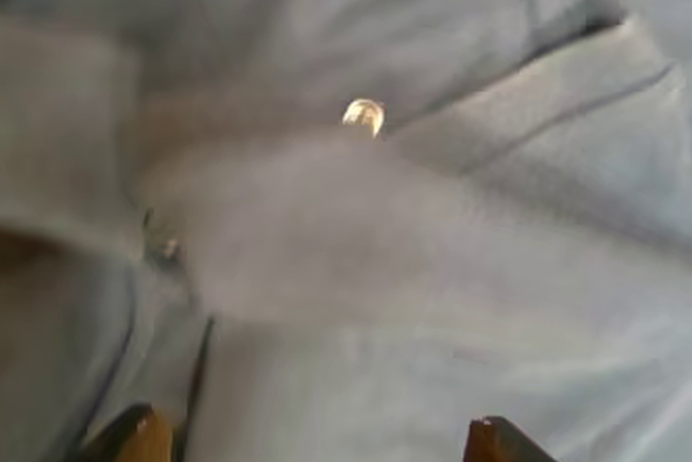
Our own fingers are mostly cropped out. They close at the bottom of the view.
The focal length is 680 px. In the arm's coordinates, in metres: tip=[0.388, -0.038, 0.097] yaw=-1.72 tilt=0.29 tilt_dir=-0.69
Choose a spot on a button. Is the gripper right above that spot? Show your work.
Button: at (364, 115)
Where the gripper would land: (266, 243)
Gap right in the picture ≈ 0.028 m
Gap up in the picture ≈ 0.037 m
Picture right, in the arm's axes = (cos(yaw), sin(yaw)) = (cos(-1.72), sin(-1.72)) = (-0.149, -0.989)
Picture up, in the arm's axes = (-sin(yaw), cos(yaw)) = (0.989, -0.149)
Move = gap right · picture right + gap up · picture up = 0.028 · (-0.149, -0.989) + 0.037 · (0.989, -0.149) = (0.032, -0.033) m
Target = tip + move = (0.388, -0.038) + (0.032, -0.033) = (0.420, -0.071) m
Distance to move = √(0.032² + (-0.033)²) = 0.046 m
Lined up (within 0.02 m)? 0.046 ≥ 0.02, so no
